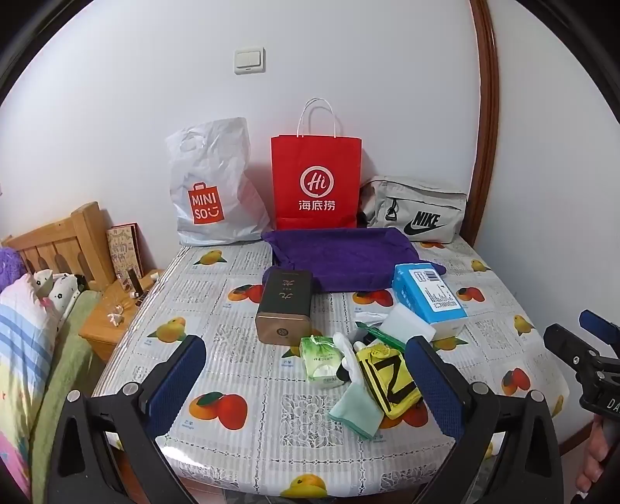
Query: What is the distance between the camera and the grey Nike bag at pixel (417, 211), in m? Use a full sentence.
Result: The range from the camera to the grey Nike bag at pixel (417, 211) is 0.607 m.
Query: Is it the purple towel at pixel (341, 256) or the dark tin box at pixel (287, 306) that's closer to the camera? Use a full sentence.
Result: The nearer to the camera, of the purple towel at pixel (341, 256) and the dark tin box at pixel (287, 306), is the dark tin box.
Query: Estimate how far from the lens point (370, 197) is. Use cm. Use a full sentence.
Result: The distance between the lens and point (370, 197) is 64.9 cm.
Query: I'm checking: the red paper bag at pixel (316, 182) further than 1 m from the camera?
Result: no
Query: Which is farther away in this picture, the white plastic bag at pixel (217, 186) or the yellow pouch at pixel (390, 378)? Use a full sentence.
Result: Measured from the camera, the farther of the white plastic bag at pixel (217, 186) and the yellow pouch at pixel (390, 378) is the white plastic bag.
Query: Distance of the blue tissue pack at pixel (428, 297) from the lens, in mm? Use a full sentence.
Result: Measured from the camera, the blue tissue pack at pixel (428, 297) is 371 mm away.
